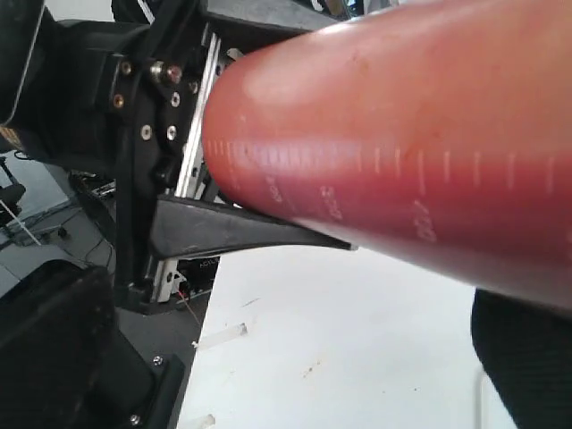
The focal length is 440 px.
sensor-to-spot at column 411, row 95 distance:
8.0 cm
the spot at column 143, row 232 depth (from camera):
16.4 cm
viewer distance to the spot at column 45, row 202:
367.8 cm
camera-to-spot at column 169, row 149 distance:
16.6 cm
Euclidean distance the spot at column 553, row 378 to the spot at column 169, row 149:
13.6 cm
